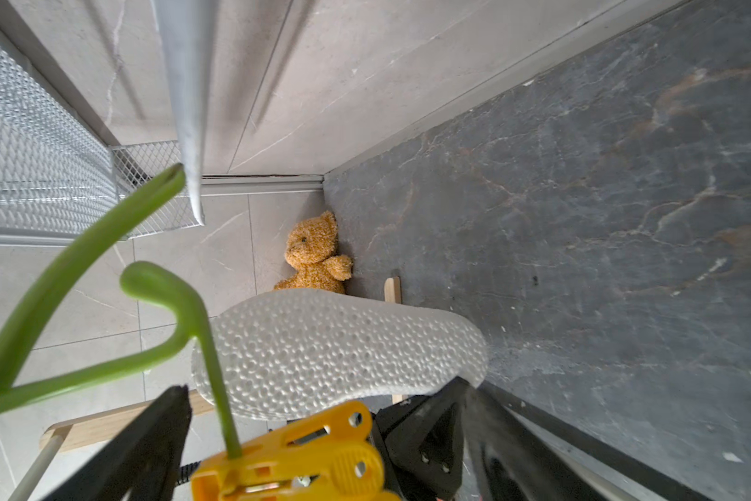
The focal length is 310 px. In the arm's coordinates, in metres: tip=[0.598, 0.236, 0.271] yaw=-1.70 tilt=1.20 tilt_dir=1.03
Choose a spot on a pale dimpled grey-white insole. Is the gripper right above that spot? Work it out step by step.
Pale dimpled grey-white insole: at (314, 348)
Going straight down, the gripper lands at: (704, 301)
Gap right in the image ≈ -0.109 m
Gap up in the image ≈ -0.036 m
Image right, in the arm's axes = (cos(yaw), sin(yaw)) = (cos(-1.70), sin(-1.70)) = (-0.129, -0.992)
Image up, in the arm's axes = (-sin(yaw), cos(yaw)) = (0.992, -0.129)
Move = gap right × image right + gap up × image up = -0.109 × (-0.129, -0.992) + (-0.036) × (0.992, -0.129) = (-0.022, 0.113) m
Goal = tip + move = (0.598, 0.236) + (-0.022, 0.113) = (0.576, 0.349) m
Length of the move = √((-0.022)² + 0.113²) = 0.115 m
Lined up (within 0.02 m)? 0.115 ≥ 0.02, so no
